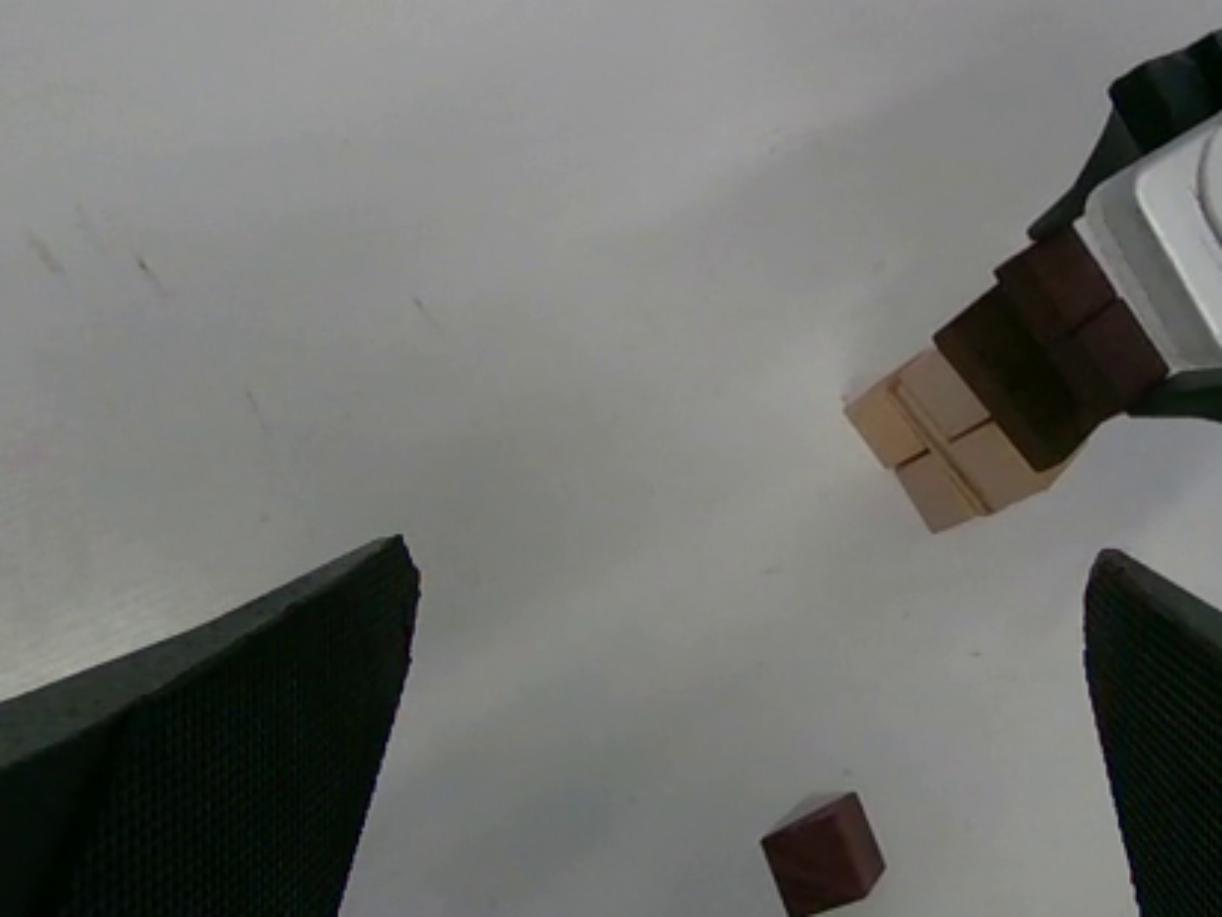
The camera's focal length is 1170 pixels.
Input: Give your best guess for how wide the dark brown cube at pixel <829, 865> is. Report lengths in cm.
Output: 3.6 centimetres.
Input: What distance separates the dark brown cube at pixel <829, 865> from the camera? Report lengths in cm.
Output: 39.7 centimetres.
